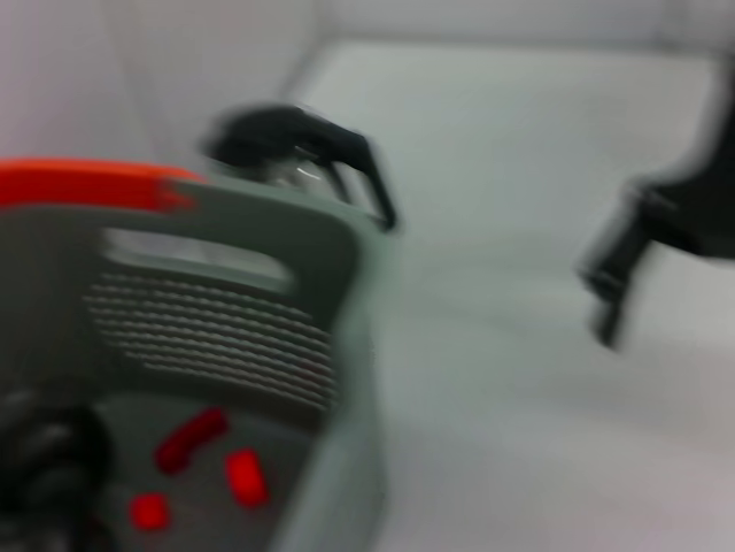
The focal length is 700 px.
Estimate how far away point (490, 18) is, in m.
0.791
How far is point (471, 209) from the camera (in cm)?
59.5
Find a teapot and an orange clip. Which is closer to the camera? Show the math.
Teapot: pixel (300, 145), depth ≈ 50.1 cm
Orange clip: pixel (91, 184), depth ≈ 36.2 cm
Compare the depths: 36.2 < 50.1
Closer: orange clip
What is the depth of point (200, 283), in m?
0.388
